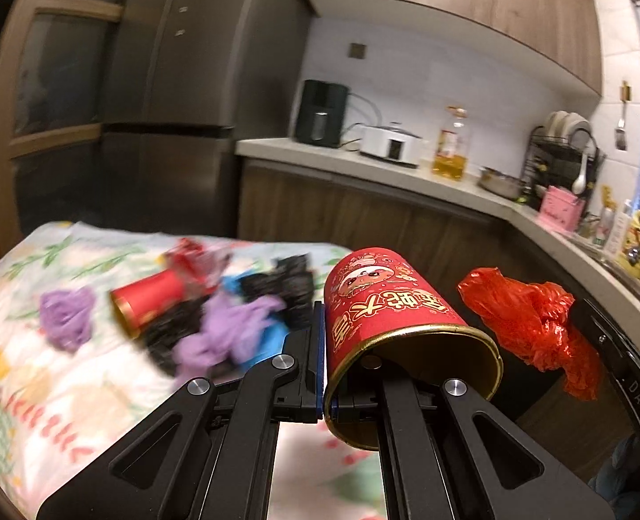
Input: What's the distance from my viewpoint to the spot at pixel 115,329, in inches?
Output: 9.6 in
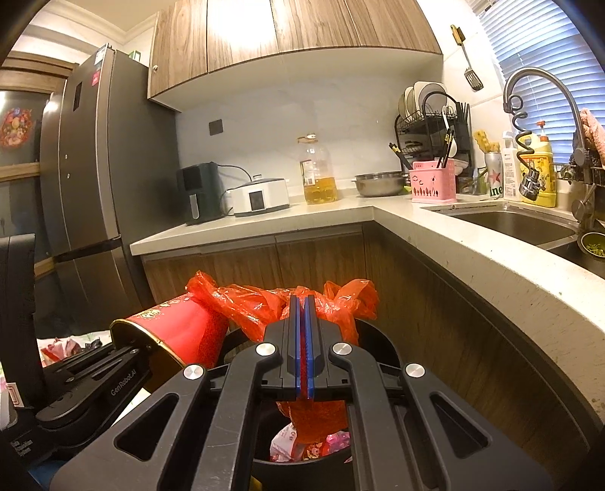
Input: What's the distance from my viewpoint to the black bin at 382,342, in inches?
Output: 9.4 in
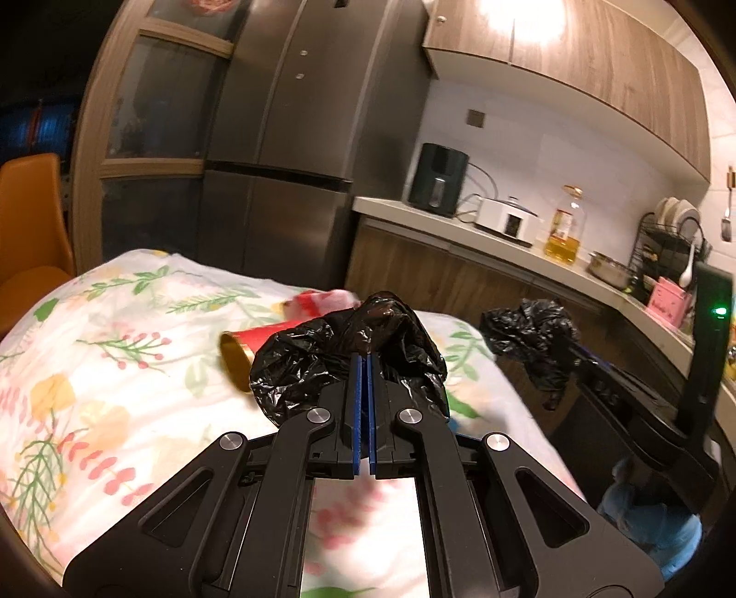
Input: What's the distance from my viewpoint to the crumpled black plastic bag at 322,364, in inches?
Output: 5.1 in
